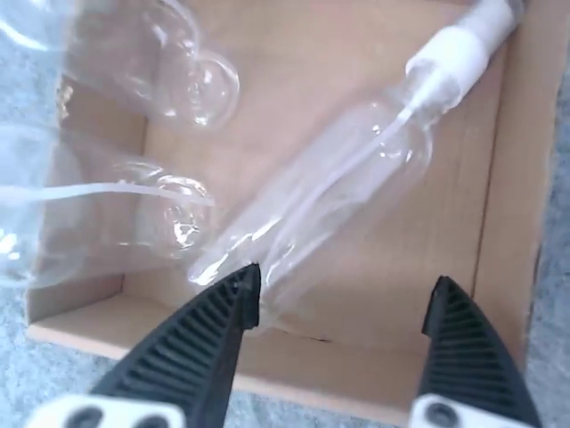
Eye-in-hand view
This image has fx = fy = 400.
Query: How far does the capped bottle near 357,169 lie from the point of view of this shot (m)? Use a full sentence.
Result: The capped bottle near 357,169 is at a depth of 0.169 meters.
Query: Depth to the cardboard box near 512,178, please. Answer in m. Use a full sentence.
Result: The camera sees the cardboard box near 512,178 at a depth of 0.139 meters.
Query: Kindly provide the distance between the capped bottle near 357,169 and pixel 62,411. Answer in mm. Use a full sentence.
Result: A straight line from the capped bottle near 357,169 to pixel 62,411 would be 130 millimeters long.
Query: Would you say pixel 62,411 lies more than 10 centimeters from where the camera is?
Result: Nope
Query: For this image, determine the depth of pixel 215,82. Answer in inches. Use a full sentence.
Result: The distance from the camera to pixel 215,82 is 7.4 inches.
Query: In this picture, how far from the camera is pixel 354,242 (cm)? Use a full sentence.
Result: Along the camera's viewing axis, pixel 354,242 is 17.2 centimeters out.
